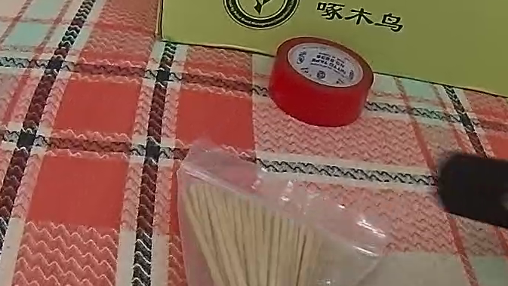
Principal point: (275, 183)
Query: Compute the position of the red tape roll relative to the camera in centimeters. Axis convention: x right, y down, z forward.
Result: 2.6, -4.5, 23.9
